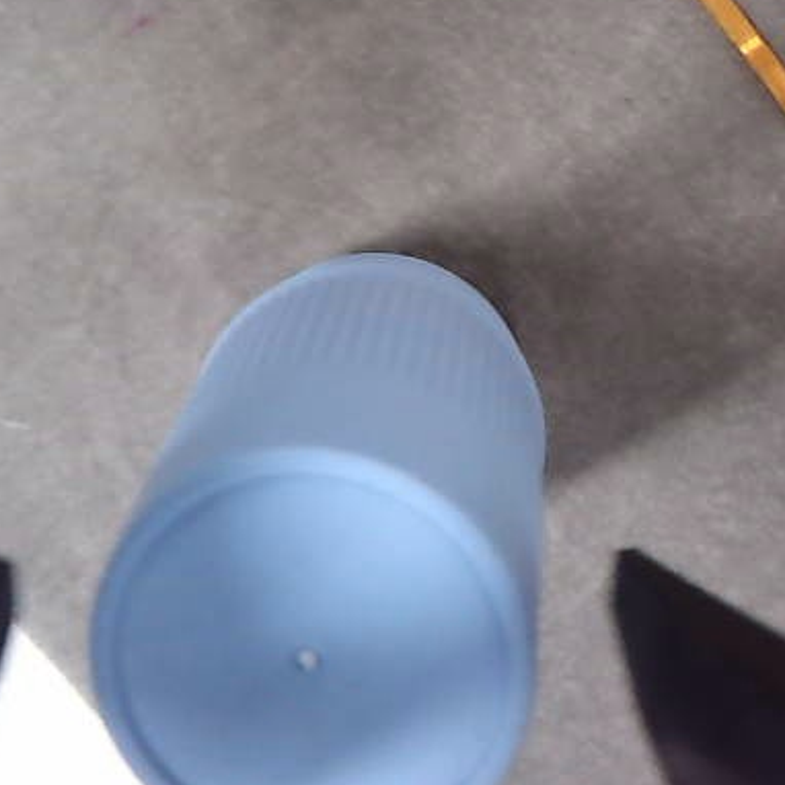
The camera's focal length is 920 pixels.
[request] State the lateral offset of the blue cup with respect to the gripper tips.
[reply] 0.1 centimeters to the left or so.
[request] what is distance of the blue cup to the camera
[reply] 11.6 centimeters or so.
